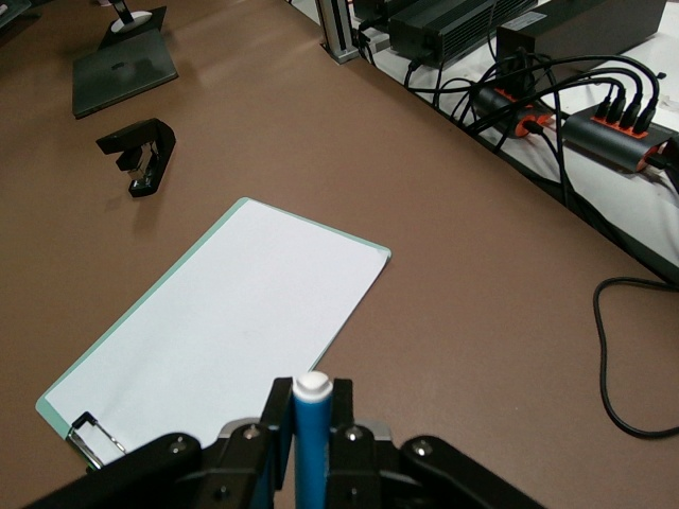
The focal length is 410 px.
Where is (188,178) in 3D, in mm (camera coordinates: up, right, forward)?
(110, -218, 580)

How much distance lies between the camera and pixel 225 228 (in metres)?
0.494

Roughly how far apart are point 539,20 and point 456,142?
0.609 feet

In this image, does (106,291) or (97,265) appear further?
(97,265)

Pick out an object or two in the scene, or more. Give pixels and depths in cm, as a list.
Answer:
- marker [313,425]: 14.2 cm

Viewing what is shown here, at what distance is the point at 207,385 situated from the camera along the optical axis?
1.194 feet

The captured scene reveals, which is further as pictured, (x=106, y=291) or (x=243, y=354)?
(x=106, y=291)

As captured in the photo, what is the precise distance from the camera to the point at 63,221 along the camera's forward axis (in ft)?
1.887

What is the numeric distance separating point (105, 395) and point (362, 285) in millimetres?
261

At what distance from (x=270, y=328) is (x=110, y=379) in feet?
0.525

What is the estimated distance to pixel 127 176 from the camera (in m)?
0.616

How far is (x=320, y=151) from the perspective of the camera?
0.557 m

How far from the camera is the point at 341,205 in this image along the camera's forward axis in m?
0.481

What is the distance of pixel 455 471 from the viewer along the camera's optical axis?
10.0 cm

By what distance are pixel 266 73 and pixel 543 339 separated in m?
0.649

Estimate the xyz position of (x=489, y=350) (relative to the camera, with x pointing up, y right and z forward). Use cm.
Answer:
(-7.7, 12.1, 33.5)

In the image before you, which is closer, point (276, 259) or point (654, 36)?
point (276, 259)

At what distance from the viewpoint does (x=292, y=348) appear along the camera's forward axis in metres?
0.372
